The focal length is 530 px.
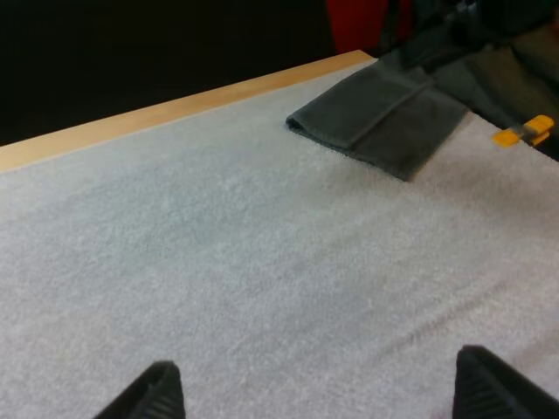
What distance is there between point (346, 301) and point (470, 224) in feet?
0.56

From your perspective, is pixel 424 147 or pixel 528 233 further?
pixel 424 147

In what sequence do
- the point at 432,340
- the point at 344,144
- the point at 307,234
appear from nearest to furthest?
the point at 432,340 < the point at 307,234 < the point at 344,144

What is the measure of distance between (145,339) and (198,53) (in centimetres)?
59.3

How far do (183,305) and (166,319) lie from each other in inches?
0.76

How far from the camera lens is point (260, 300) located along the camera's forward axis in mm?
473

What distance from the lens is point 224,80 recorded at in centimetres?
95.1

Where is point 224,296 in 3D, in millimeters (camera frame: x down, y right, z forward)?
(70, -58, 475)

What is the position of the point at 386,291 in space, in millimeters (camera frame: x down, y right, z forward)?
(67, 88, 487)

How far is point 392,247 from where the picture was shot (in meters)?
0.53

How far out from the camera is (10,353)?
1.381 feet

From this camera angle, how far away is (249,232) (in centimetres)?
53.1

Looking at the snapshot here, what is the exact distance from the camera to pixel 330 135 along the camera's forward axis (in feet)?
2.09

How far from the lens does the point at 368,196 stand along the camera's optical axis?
577 millimetres

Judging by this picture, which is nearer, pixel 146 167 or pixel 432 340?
pixel 432 340

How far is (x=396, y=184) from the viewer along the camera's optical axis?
1.948 ft

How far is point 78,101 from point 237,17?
29.8 centimetres

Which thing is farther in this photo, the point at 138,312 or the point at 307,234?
the point at 307,234

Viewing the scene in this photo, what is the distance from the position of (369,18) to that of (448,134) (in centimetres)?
45.2

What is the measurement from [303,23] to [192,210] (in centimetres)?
57.9

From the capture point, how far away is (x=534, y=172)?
0.62 metres

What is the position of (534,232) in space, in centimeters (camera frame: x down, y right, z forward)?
(1.5, 25.1, 55.2)

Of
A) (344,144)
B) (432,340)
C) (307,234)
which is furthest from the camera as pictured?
(344,144)
